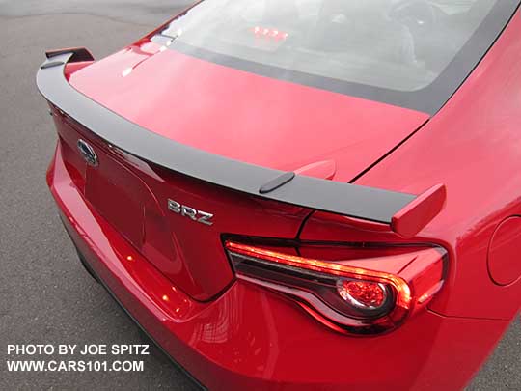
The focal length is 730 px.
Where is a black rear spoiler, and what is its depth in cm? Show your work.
Position in the image: (233, 170)
Edge pixels: (37, 83), (425, 225)
Apparent size = sqrt((425 - 37)**2 + (225 - 83)**2) = 413 px
Real size ~ 84.1 cm
Distance = focal length * real size / apparent size = 730 * 84.1 / 413 = 148.7 cm
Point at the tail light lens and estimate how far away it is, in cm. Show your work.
Position in the image: (346, 280)
Edge pixels: (234, 266), (437, 290)
Apparent size = sqrt((437 - 234)**2 + (290 - 266)**2) = 204 px
Real size ~ 41.4 cm
Distance = focal length * real size / apparent size = 730 * 41.4 / 204 = 148.1 cm
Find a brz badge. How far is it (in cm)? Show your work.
Position in the image: (190, 212)
Edge pixels: (168, 204), (212, 221)
Apparent size = sqrt((212 - 168)**2 + (221 - 204)**2) = 47 px
Real size ~ 10.4 cm
Distance = focal length * real size / apparent size = 730 * 10.4 / 47 = 161.5 cm
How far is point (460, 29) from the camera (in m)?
1.852
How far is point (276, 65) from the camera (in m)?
1.948
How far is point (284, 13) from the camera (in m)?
2.228
